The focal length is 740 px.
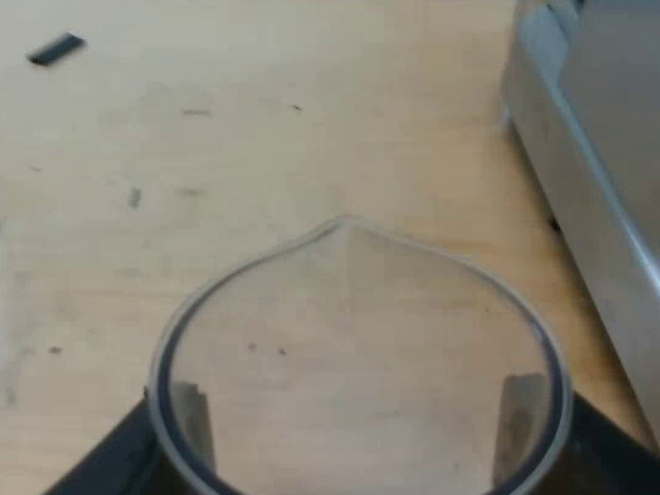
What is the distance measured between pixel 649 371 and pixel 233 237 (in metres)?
0.159

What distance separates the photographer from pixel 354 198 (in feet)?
1.039

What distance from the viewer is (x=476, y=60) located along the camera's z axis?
0.412 metres

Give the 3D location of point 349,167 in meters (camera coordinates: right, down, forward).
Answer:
(0.009, -0.036, 0.333)

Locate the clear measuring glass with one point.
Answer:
(353,368)

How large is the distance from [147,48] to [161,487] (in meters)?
0.349

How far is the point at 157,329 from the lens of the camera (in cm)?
25.6

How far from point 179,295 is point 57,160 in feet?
0.338

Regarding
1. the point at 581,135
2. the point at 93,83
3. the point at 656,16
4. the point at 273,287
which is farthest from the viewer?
the point at 93,83

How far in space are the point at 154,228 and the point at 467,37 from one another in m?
0.231

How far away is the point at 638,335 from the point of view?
0.721ft

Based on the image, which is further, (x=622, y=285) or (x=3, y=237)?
(x=3, y=237)

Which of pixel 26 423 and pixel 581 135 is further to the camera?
pixel 581 135

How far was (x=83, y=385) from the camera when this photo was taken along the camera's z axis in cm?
23.6

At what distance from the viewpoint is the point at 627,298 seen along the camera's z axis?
0.746 ft

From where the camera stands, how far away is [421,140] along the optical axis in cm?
35.2

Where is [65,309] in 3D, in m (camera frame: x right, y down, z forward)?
(-0.093, 0.022, 0.261)

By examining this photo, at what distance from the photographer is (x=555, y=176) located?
285 millimetres

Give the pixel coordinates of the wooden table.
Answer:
(170,149)
